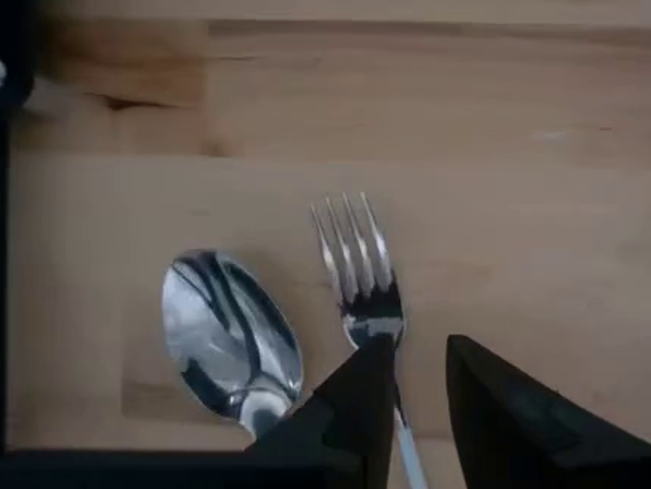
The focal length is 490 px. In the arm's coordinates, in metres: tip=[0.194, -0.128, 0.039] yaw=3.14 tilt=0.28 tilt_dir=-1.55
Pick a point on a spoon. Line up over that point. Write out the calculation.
Spoon: at (233, 338)
Where the gripper would land: (411, 320)
Gap right in the image ≈ -0.059 m
Gap up in the image ≈ -0.005 m
Image right, in the arm's axes = (cos(yaw), sin(yaw)) = (cos(3.14), sin(3.14)) = (-1.000, 0.002)
Image up, in the arm's axes = (-sin(yaw), cos(yaw)) = (-0.002, -1.000)
Move = gap right × image right + gap up × image up = -0.059 × (-1.000, 0.002) + (-0.005) × (-0.002, -1.000) = (0.059, 0.005) m
Target = tip + move = (0.194, -0.128) + (0.059, 0.005) = (0.253, -0.123) m
Length of the move = √(0.059² + 0.005²) = 0.059 m
Lined up before the move (within 0.02 m)? 0.059 ≥ 0.02, so no
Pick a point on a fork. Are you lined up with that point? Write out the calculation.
Fork: at (365, 285)
Where the gripper would land: (411, 320)
Gap right in the image ≈ -0.016 m
Gap up in the image ≈ 0.012 m
Image right, in the arm's axes = (cos(yaw), sin(yaw)) = (cos(3.14), sin(3.14)) = (-1.000, 0.002)
Image up, in the arm's axes = (-sin(yaw), cos(yaw)) = (-0.002, -1.000)
Move = gap right × image right + gap up × image up = -0.016 × (-1.000, 0.002) + 0.012 × (-0.002, -1.000) = (0.016, -0.012) m
Target = tip + move = (0.194, -0.128) + (0.016, -0.012) = (0.210, -0.140) m
Length of the move = √(0.016² + (-0.012)²) = 0.02000 m
Lined up (within 0.02 m)? 0.02000 ≥ 0.02, so no
